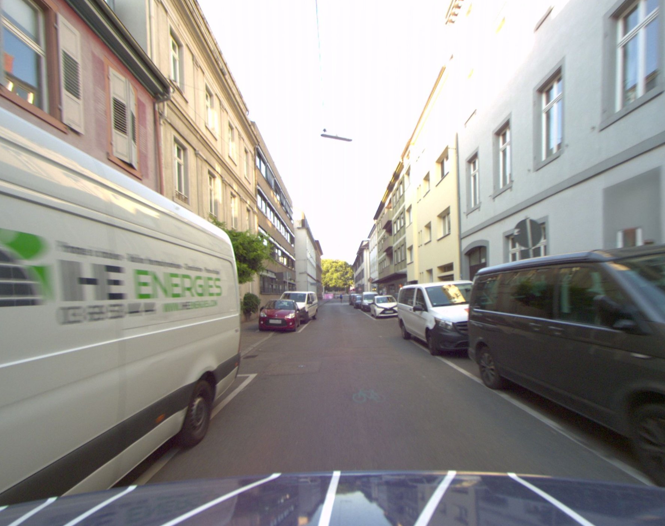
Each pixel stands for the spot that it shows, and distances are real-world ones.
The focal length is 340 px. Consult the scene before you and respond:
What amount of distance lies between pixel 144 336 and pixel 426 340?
7296mm

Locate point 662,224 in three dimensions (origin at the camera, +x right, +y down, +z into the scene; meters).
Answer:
(6.05, -0.69, 6.25)

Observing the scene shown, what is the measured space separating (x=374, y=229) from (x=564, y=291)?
50716 millimetres

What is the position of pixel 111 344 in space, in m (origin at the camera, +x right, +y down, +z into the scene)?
(-1.49, 0.56, 2.28)

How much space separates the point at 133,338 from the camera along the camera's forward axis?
2.52 meters

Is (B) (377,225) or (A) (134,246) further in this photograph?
(B) (377,225)

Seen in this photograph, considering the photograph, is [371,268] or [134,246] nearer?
[134,246]

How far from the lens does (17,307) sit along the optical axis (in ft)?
5.41

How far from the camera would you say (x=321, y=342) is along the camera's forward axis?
12.1 m

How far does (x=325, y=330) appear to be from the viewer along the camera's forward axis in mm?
16422

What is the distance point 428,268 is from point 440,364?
1471 cm

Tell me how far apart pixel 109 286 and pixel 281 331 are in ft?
41.8

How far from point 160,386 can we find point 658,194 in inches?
335

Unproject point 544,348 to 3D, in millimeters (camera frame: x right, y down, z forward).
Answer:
(2404, 967, 3717)

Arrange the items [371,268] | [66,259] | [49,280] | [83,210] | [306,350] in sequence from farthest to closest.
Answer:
[371,268] > [306,350] > [83,210] > [66,259] > [49,280]

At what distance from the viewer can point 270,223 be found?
96.2 ft

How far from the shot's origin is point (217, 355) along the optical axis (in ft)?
13.4

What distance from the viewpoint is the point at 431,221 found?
828 inches

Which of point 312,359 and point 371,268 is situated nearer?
point 312,359

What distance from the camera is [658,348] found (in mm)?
2454

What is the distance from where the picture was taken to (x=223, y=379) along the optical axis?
169 inches

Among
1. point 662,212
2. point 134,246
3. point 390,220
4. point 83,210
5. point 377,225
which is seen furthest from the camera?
point 377,225

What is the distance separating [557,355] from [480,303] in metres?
2.09
